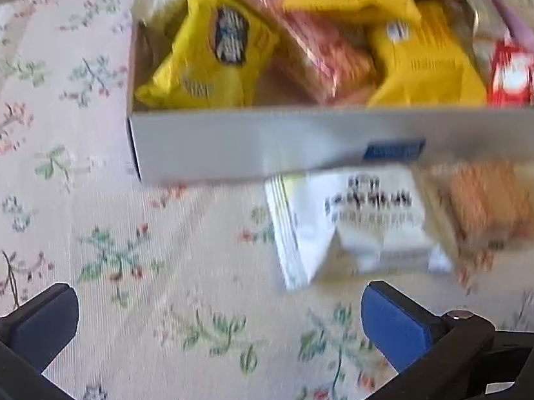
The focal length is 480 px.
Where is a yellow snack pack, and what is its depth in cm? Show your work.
Location: (221, 49)
Edges: (173, 40), (257, 82)
Size in the image = √((257 − 173)² + (82 − 40)²) = 94 px
True size ≈ 4.7 cm
Depth = focal length × true size ÷ size in the image = 480 × 4.7 ÷ 94 = 24.0 cm
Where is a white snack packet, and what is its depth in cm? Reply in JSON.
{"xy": [375, 221], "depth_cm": 20.1}
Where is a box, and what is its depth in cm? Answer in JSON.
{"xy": [275, 136], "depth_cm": 21.4}
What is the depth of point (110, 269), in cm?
21.1
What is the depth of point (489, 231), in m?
0.199
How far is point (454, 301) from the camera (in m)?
0.194
